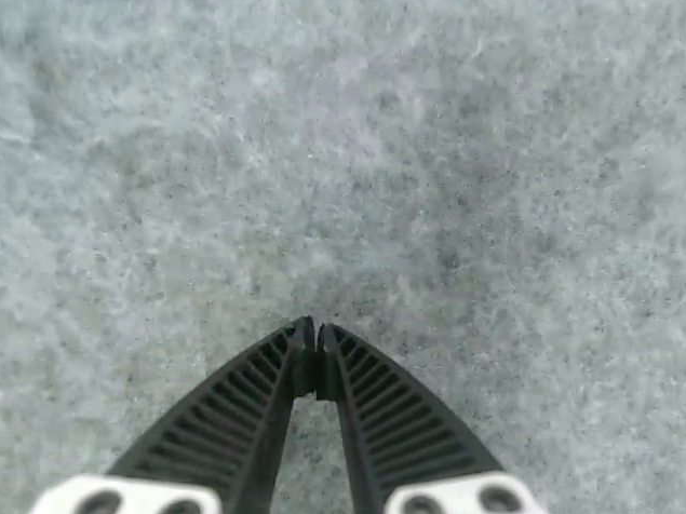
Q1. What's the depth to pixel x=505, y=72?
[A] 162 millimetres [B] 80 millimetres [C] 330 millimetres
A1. A

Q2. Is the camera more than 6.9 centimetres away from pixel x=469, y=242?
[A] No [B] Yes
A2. B

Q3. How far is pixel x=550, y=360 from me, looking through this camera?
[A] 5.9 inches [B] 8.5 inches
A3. A

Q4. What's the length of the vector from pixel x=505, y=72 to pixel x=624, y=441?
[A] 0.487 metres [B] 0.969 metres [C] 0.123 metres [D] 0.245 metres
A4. C

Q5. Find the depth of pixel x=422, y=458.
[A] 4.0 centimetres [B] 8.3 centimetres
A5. B

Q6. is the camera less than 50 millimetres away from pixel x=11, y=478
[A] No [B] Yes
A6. A

